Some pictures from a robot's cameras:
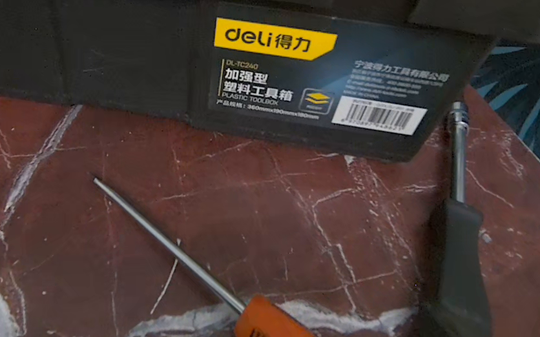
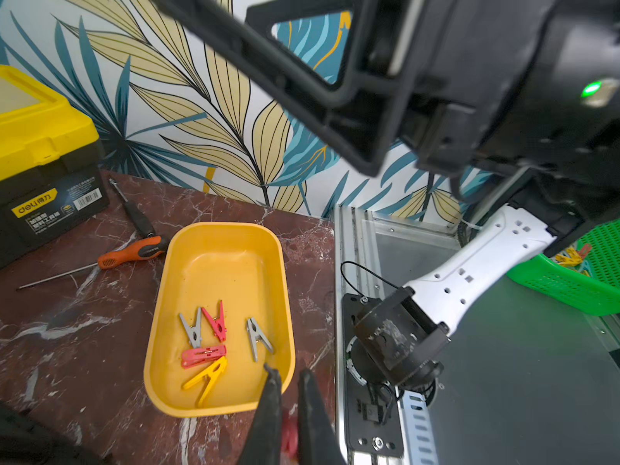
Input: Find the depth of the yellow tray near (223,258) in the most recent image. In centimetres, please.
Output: 43.7 centimetres
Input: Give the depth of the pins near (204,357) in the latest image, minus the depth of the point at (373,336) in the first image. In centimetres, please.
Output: 10.7 centimetres
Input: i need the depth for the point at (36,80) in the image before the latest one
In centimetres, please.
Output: 22.0 centimetres
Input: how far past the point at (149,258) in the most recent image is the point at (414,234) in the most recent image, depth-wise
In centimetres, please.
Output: 19.7 centimetres
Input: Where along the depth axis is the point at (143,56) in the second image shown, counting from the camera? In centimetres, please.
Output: 39.9 centimetres
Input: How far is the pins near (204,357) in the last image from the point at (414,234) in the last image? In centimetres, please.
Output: 48.2 centimetres
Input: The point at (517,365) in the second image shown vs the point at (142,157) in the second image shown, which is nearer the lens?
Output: the point at (517,365) in the second image shown
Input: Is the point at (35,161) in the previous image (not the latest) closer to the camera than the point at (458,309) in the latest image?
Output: yes
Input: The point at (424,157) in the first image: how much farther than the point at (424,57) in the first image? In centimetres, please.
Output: 7.9 centimetres
